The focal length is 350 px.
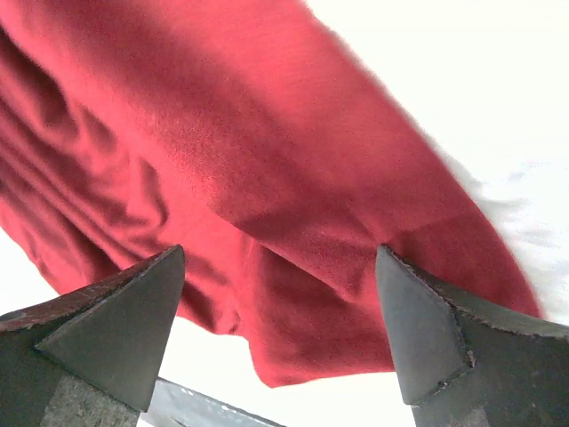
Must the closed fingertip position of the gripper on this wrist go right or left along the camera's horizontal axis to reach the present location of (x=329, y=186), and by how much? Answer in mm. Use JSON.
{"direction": "right", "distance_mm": 20}

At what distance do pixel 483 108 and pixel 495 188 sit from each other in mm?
27

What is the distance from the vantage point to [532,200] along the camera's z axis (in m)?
0.11

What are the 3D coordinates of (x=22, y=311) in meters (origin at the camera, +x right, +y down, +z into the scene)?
(-0.060, 0.022, 0.077)

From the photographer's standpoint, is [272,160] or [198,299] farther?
[198,299]

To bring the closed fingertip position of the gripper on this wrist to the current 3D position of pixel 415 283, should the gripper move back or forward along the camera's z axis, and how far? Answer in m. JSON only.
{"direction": "back", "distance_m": 0.048}

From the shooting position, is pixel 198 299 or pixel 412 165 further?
pixel 198 299

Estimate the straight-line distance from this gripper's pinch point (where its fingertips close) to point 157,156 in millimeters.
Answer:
71

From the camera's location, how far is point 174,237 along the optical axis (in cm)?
21.1

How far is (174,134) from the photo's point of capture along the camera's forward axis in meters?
0.15

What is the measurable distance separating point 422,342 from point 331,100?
8.4 cm

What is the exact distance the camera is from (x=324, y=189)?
0.14 m

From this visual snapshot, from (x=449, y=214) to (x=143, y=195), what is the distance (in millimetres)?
160

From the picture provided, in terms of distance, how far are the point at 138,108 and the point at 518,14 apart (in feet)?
0.46

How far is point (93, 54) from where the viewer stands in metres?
0.15

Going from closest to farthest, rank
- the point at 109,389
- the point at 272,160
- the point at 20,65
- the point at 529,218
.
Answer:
the point at 109,389, the point at 529,218, the point at 272,160, the point at 20,65

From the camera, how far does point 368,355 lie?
6.61 inches

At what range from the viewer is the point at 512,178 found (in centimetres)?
11.0

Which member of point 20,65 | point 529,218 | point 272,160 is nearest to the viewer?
point 529,218

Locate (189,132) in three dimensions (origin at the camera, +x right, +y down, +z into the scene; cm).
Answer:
(-4.3, -3.4, 14.8)

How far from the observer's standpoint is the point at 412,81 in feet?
0.36

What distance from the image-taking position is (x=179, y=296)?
14.3 cm

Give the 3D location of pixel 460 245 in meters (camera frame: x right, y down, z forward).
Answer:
(0.061, 0.012, 0.125)

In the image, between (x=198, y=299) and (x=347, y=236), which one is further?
(x=198, y=299)

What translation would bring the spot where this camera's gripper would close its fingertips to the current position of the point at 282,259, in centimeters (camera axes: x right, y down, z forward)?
(0.1, 0.4, 1.8)

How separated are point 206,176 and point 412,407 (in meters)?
0.11

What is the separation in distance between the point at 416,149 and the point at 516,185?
33mm
